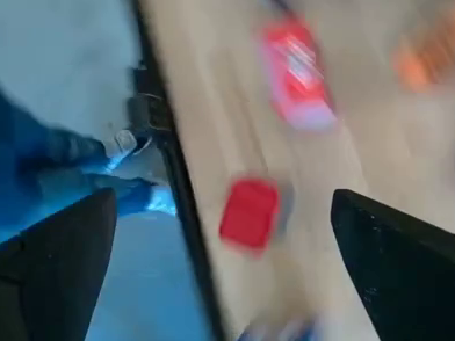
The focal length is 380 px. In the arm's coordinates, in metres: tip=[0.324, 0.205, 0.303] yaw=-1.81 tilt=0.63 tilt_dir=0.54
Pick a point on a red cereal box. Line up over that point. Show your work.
Red cereal box: pixel (301, 98)
Where the gripper would land: (342, 178)
Error right in the picture ≈ -0.016 m
Error up in the picture ≈ 0.064 m
Picture right, in the arm's axes = (cos(yaw), sin(yaw)) = (cos(-1.81), sin(-1.81)) = (-0.237, -0.972)
Picture up, in the arm's axes = (-sin(yaw), cos(yaw)) = (0.972, -0.237)
Move = error right × picture right + error up × picture up = -0.016 × (-0.237, -0.972) + 0.064 × (0.972, -0.237) = (0.066, 0.000) m
Target = tip + move = (0.324, 0.205) + (0.066, 0.000) = (0.390, 0.205) m
Length of the move = √(0.066² + 0.000²) = 0.066 m
Already lined up (within 0.02 m)? 0.066 ≥ 0.02, so no
